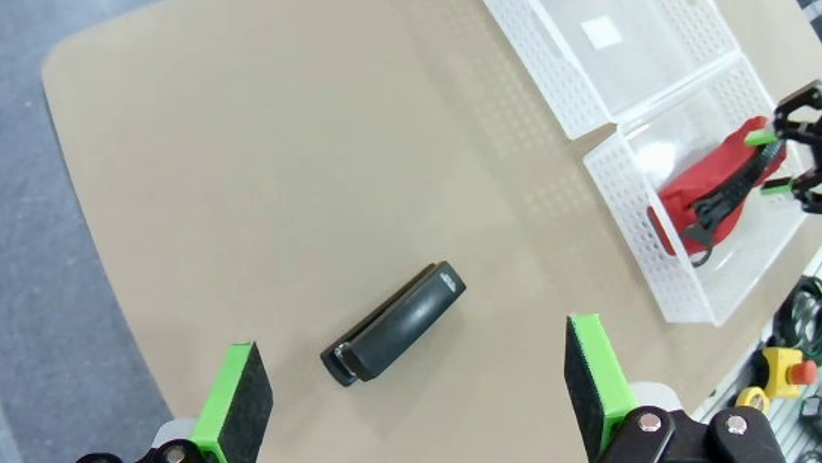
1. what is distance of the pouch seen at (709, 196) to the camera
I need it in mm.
Somewhere near 450 mm.
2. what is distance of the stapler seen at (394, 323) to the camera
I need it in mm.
Somewhere near 378 mm.
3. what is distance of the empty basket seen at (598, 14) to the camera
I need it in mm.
Somewhere near 595 mm.
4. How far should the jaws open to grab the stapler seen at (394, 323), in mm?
It measures about 36 mm.
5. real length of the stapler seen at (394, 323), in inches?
Best guess, 4.8 in.
